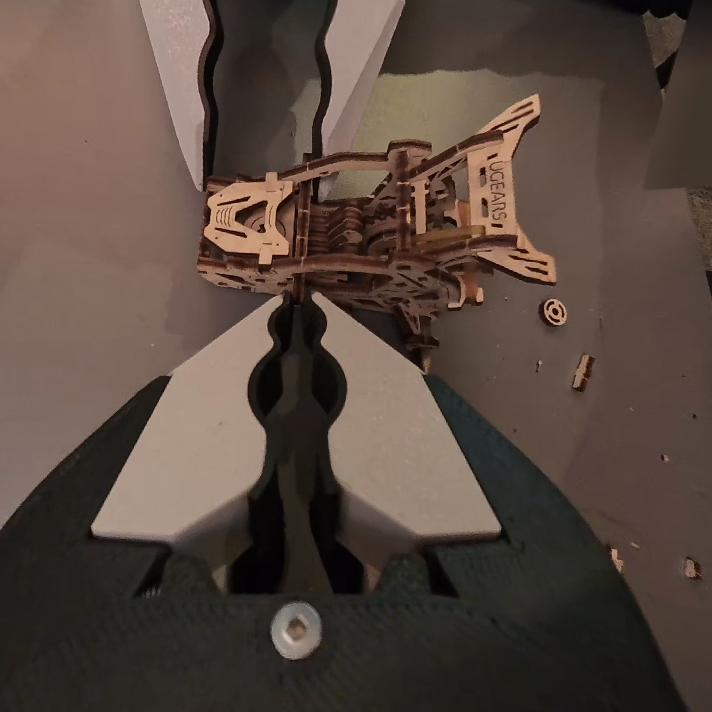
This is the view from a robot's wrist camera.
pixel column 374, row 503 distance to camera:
69 mm
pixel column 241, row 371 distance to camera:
94 mm
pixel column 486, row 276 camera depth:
205 mm
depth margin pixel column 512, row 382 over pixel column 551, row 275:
79 mm
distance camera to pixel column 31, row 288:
128 mm
